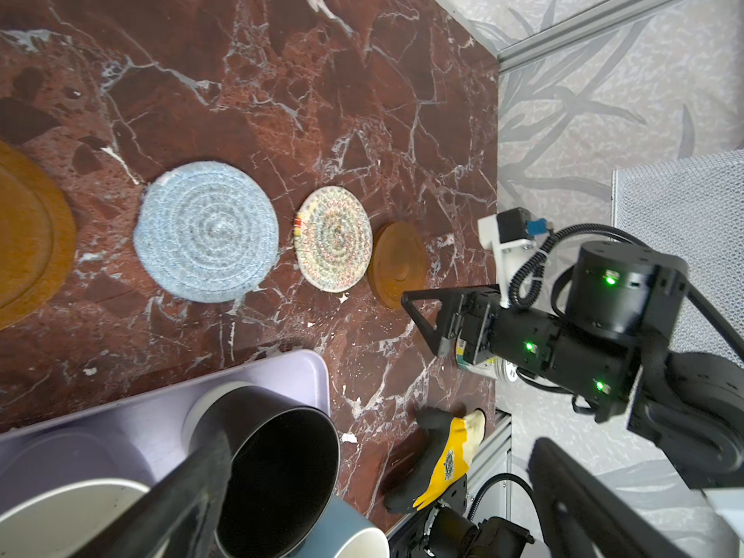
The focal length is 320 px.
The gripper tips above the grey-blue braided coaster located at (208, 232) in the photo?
No
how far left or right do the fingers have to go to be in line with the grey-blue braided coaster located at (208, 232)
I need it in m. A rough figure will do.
Left by 0.13 m
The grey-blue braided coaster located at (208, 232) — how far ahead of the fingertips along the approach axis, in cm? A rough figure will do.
18 cm
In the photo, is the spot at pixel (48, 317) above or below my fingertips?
Above
